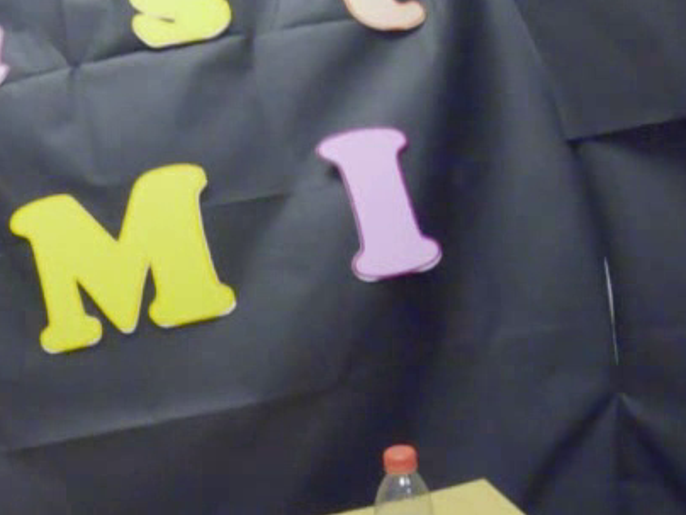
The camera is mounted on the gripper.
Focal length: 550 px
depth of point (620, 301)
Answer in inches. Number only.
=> 40.7
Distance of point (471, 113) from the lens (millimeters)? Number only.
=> 1096
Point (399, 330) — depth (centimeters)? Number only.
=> 99.9
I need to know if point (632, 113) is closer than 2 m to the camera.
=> Yes.
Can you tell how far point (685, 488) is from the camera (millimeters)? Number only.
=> 832
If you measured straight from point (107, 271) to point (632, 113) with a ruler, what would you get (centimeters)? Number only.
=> 105.7
